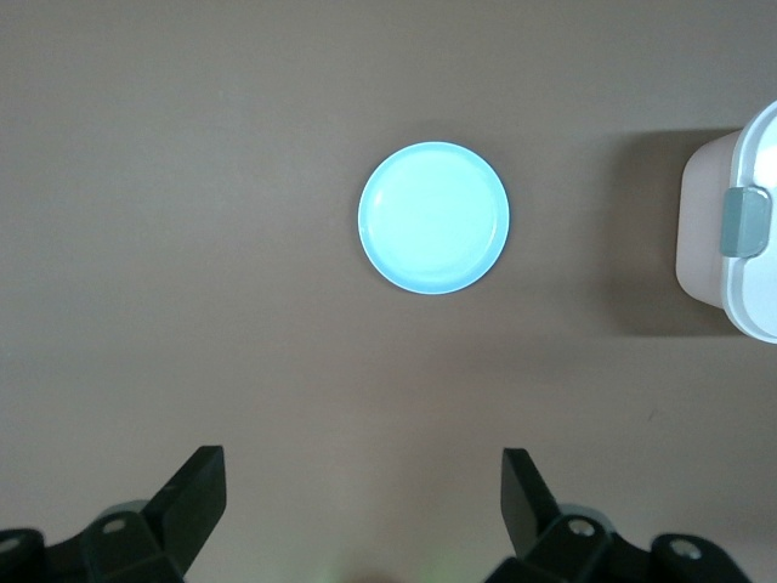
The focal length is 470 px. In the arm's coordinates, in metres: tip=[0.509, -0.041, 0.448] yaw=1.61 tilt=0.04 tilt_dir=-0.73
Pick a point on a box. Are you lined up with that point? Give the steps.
Box: pixel (743, 279)
Spot straight below the gripper: (395, 302)
Gap right in the picture ≈ 0.335 m
Gap up in the picture ≈ 0.038 m
Picture right, in the arm's axes = (cos(yaw), sin(yaw)) = (cos(1.61), sin(1.61)) = (-0.039, 0.999)
Picture up, in the arm's axes = (-sin(yaw), cos(yaw)) = (-0.999, -0.039)
Move = gap right × picture right + gap up × picture up = 0.335 × (-0.039, 0.999) + 0.038 × (-0.999, -0.039) = (-0.051, 0.333) m
Goal = tip + move = (0.509, -0.041) + (-0.051, 0.333) = (0.458, 0.292) m
Distance to move = √((-0.051)² + 0.333²) = 0.337 m
Lined up (within 0.02 m)? 0.337 ≥ 0.02, so no
